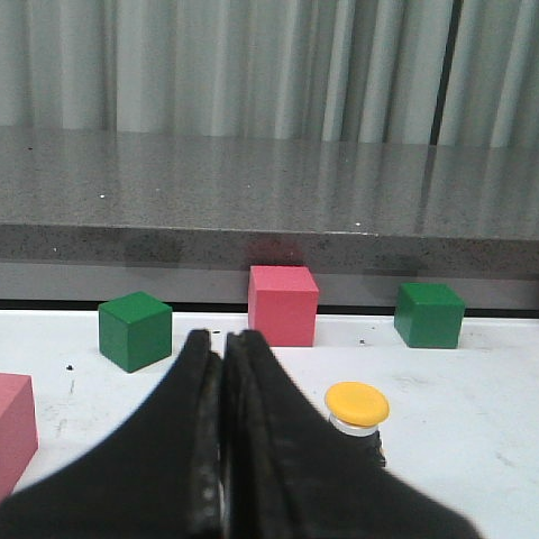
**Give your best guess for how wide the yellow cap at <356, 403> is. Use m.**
The yellow cap at <356, 403>: about 0.036 m.

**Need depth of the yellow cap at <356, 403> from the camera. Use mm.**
The yellow cap at <356, 403> sits about 327 mm away.

